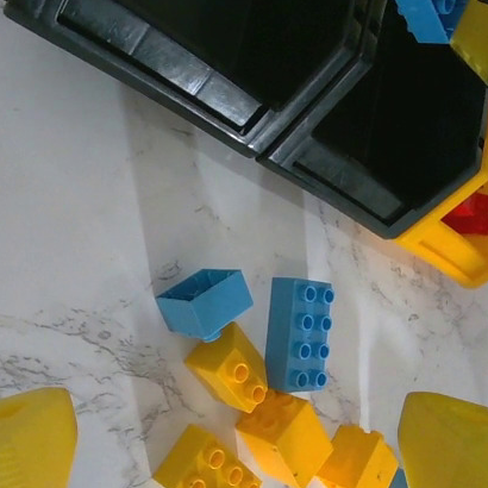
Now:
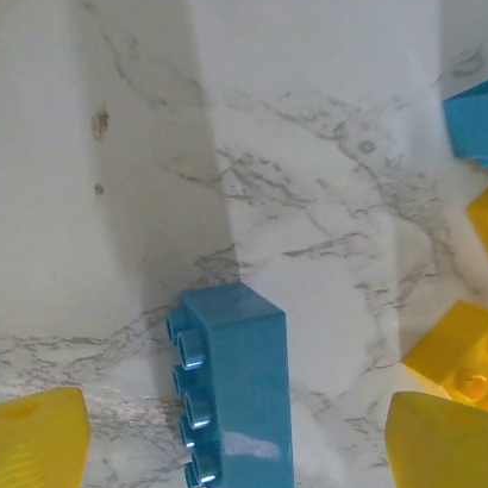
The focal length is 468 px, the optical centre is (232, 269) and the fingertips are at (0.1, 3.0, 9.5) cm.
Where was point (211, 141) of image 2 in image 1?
out of view
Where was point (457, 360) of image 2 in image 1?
[183, 471]
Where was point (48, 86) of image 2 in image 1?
out of view
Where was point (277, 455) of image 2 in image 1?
out of view
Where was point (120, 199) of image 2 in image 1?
out of view
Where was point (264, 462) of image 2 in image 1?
out of view
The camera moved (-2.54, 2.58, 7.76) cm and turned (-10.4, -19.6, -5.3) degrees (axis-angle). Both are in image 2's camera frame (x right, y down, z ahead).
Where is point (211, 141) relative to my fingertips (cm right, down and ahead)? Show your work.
Same point in image 1: out of view, so can't triangulate
Depth ≈ 12.7 cm
Right of the camera = (x - centre x) * depth / focal length = (211 - 232) * 12.7 / 468 = -0.6 cm
Down from the camera = (y - centre y) * depth / focal length = (141 - 269) * 12.7 / 468 = -3.5 cm
From the fingertips = (right, down, depth) - fingertips = (-0.6, -3.5, 12.7) - (0.1, 3.0, 9.5) = (-0.7, -6.5, 3.2) cm
If I closed now, would that point be between the fingertips? no
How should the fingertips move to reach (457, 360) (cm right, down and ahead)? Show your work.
Same point in image 1: (183, 471)
Lens distortion: small
With the camera's turn undone = (183, 471) rotated by (10.4, 19.6, 5.3) degrees = (330, 381)
Disparity in x = 330 - 457 = -127 px
Pixels from centre = 330 - 232 = 98 px
Depth = (focal length * move right - pixels from centre * move ahead) / disparity = (468 * (-2.54) - 98 * 7.76) / (-127) = (-1188.72 - 760.48) / (-127) = -1949.2 / (-127) = 15.3 cm
Right of the camera = (x - centre x) * depth / focal length = (457 - 232) * 15.3 / 468 = 7.4 cm
Down from the camera = (y - centre y) * depth / focal length = (360 - 269) * 15.3 / 468 = 3.0 cm
From the fingertips = (right, down, depth) - fingertips = (7.4, 3.0, 15.3) - (0.1, 3.0, 9.5) = (7.3, 0.0, 5.8) cm
If I closed now, would that point be between the fingertips? no
